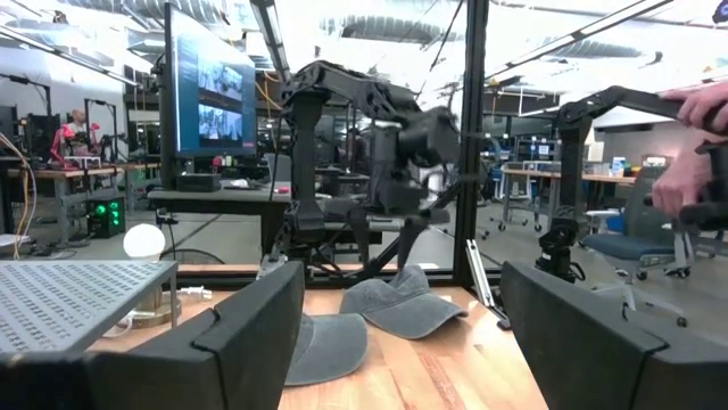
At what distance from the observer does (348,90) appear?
0.587 m

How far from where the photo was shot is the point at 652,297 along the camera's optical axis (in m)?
3.009

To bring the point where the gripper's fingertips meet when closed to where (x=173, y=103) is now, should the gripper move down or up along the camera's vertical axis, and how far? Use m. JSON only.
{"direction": "up", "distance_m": 0.328}

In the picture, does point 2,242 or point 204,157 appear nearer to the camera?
point 204,157

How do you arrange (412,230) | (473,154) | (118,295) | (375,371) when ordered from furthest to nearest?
(473,154), (412,230), (375,371), (118,295)

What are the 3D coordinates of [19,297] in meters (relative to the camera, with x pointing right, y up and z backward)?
(-0.308, -0.079, -0.324)

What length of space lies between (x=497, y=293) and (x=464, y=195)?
216 millimetres

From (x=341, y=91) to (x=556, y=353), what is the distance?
582 mm

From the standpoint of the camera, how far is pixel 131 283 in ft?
1.205

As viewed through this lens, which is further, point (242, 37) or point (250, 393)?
point (242, 37)

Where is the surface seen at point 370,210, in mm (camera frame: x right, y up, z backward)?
(5, -2, -525)

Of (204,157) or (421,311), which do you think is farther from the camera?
(204,157)

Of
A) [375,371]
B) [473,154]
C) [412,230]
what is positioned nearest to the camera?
[375,371]

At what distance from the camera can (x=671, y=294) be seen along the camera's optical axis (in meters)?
3.112

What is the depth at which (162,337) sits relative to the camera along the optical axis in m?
0.063

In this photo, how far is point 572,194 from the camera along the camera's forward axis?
0.820 m

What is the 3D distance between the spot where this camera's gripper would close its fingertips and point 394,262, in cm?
73.3

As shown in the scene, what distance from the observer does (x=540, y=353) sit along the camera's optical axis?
8.6 centimetres

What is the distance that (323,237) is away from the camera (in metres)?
0.797

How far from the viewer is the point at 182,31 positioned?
3.561 feet

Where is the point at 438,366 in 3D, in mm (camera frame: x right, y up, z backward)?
(96, -212, -494)

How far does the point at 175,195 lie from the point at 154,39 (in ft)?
17.860

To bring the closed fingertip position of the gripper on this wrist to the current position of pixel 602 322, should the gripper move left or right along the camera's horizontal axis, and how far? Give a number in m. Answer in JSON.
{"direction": "right", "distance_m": 0.033}

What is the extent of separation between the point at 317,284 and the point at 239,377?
2.346 feet

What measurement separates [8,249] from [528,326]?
4.816m

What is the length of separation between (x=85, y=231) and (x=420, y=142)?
5383 mm

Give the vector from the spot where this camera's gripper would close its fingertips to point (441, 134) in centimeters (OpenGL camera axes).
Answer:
(8.6, 11.4, -36.3)
